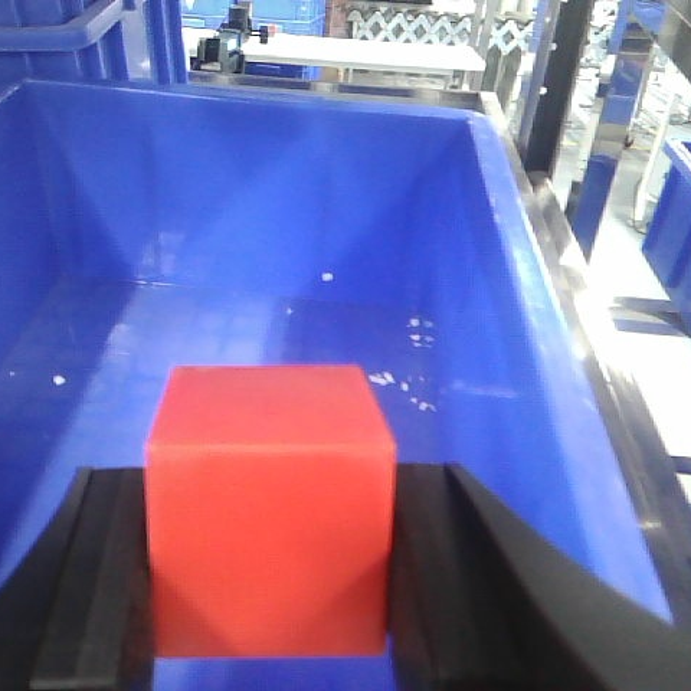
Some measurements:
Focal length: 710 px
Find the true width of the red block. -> Maybe 34 millimeters.
